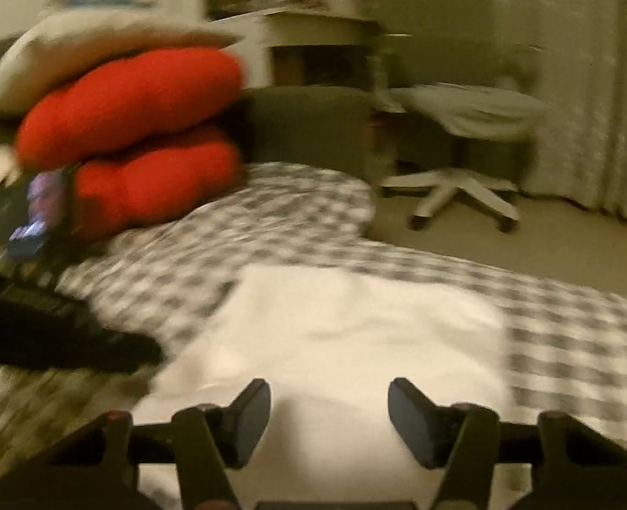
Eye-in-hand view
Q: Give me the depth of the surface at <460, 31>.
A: About 141 cm.
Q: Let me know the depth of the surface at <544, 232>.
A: About 137 cm.
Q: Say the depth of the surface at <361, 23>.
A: About 145 cm.
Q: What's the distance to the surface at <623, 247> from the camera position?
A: About 126 cm.
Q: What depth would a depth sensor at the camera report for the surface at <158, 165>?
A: About 52 cm.
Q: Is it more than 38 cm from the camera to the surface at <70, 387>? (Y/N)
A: N.
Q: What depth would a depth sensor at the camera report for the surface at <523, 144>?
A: About 158 cm.
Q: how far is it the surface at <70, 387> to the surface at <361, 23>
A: About 161 cm.
